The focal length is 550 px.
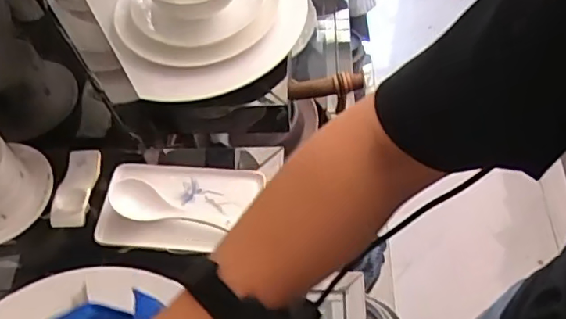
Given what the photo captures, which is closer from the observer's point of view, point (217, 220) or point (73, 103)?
point (217, 220)

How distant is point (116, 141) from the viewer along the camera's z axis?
554 millimetres

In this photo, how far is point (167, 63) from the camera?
58.9cm

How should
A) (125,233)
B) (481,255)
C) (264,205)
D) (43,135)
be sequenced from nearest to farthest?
(264,205)
(125,233)
(43,135)
(481,255)

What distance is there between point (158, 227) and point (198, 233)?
0.122 feet

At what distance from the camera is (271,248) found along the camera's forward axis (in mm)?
340

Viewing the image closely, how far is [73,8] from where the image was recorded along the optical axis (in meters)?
0.62

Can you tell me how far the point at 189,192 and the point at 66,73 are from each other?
20.2 centimetres

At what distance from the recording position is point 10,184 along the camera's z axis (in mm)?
488

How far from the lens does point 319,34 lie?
141.5 centimetres

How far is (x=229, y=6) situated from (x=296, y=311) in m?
0.34

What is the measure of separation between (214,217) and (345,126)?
0.19m

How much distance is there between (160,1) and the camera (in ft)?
1.90

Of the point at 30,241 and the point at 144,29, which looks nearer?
the point at 30,241

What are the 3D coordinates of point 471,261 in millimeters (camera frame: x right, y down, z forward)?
(520, 281, 1503)

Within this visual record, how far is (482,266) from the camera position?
4.967ft

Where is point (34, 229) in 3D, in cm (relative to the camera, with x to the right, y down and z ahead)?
(-23.0, 6.5, 50.7)

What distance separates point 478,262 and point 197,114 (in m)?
1.16

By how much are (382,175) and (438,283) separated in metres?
1.26

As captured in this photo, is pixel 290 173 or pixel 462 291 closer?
pixel 290 173

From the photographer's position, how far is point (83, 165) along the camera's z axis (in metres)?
0.54

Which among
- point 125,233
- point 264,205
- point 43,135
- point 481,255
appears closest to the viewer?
point 264,205

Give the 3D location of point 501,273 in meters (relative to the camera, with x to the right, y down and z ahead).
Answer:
(0.613, 0.319, 1.530)
